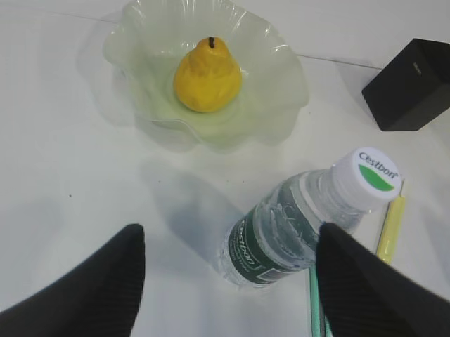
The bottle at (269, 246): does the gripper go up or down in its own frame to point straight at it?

down

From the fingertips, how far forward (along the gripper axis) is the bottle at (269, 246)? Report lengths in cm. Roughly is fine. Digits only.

10

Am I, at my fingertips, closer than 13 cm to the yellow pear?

no

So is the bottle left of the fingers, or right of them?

right

